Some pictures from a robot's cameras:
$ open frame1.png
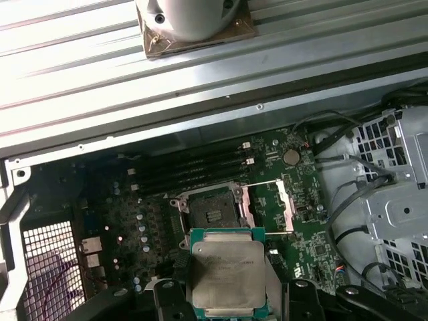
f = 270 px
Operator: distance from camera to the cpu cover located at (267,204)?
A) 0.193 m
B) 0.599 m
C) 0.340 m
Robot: C
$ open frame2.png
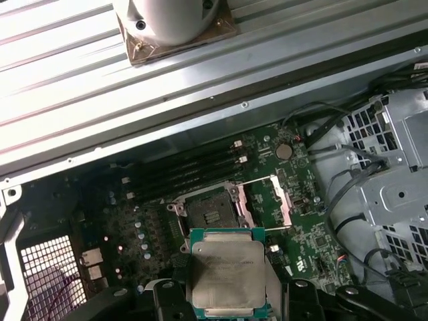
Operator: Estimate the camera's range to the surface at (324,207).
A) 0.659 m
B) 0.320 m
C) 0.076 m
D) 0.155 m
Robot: B
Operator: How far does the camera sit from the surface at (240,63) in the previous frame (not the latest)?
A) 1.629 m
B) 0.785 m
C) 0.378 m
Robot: C
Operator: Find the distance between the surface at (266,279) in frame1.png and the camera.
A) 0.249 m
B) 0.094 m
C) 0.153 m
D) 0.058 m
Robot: C
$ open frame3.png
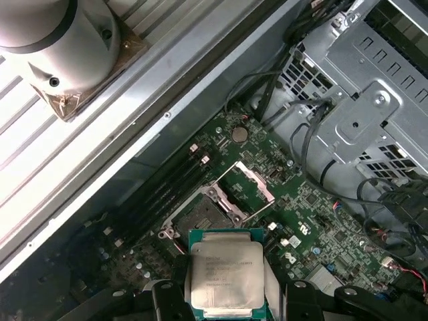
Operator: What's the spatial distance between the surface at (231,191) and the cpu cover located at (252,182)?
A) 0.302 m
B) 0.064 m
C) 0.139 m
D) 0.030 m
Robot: D
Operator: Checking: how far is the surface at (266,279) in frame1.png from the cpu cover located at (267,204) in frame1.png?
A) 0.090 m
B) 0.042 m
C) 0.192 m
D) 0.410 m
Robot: C
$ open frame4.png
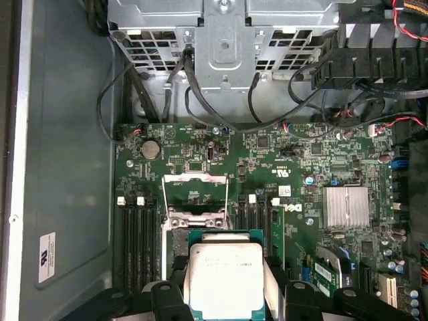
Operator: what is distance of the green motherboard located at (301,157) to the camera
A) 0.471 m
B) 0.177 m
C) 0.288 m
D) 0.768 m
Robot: C
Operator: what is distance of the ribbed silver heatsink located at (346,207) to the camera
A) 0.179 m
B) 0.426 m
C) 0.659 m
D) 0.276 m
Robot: D
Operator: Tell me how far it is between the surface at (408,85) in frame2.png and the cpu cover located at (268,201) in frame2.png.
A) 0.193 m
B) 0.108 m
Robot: A
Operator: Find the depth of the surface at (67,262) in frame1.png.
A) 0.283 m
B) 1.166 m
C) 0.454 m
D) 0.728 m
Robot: A
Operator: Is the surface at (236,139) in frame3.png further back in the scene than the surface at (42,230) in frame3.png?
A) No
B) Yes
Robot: B
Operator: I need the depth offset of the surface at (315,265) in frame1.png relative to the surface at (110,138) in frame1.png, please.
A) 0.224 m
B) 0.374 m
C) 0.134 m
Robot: C
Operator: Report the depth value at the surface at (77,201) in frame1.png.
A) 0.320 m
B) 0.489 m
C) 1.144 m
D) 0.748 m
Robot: A
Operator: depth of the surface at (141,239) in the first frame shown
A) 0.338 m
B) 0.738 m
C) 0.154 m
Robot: A
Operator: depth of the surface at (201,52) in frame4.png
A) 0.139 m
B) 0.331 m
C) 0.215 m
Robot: C
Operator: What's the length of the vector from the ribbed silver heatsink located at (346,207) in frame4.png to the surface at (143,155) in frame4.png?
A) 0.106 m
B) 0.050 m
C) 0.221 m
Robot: C
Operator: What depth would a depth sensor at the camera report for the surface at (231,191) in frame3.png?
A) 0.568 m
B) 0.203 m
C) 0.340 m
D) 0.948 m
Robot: C
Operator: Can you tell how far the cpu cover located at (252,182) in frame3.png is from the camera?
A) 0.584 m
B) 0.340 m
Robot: B
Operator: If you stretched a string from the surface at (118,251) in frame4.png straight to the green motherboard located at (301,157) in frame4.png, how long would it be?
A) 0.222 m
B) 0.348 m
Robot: A
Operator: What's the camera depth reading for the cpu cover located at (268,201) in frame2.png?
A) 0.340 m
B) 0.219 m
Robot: A
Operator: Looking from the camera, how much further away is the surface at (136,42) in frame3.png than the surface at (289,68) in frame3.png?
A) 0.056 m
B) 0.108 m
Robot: A
